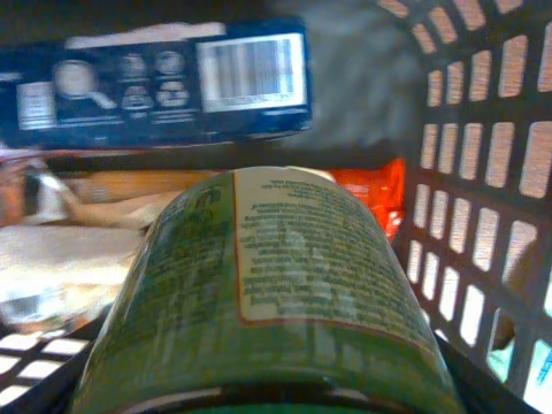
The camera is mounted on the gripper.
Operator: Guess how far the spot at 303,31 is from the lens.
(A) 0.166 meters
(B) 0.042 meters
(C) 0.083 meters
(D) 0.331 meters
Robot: (A)
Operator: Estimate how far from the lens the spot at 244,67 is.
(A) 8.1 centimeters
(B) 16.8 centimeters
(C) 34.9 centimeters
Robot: (B)
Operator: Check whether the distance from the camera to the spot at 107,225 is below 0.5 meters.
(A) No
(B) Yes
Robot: (B)
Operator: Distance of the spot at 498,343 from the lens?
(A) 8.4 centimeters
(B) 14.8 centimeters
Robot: (B)
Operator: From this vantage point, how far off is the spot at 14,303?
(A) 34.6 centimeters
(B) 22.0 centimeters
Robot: (B)
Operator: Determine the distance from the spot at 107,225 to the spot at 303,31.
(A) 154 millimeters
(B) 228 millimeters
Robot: (A)
